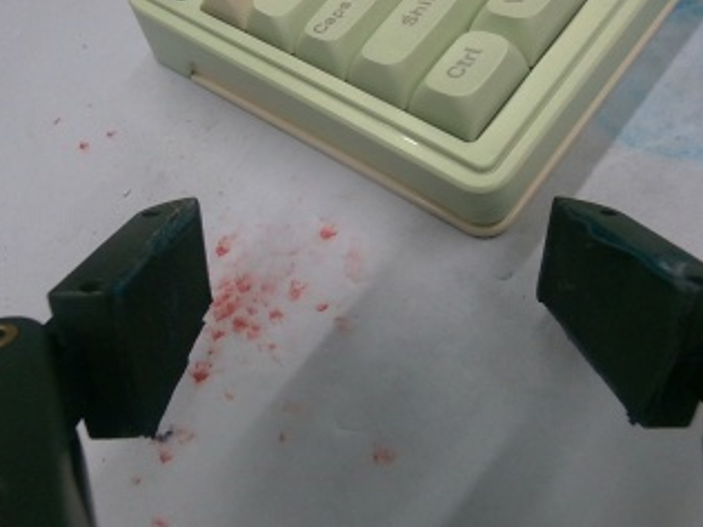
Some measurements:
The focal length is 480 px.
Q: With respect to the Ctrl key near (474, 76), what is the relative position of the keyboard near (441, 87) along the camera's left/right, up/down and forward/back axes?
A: left by 0.3 inches; down by 0.1 inches; forward by 0.1 inches
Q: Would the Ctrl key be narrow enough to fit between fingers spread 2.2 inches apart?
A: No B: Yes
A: B: Yes
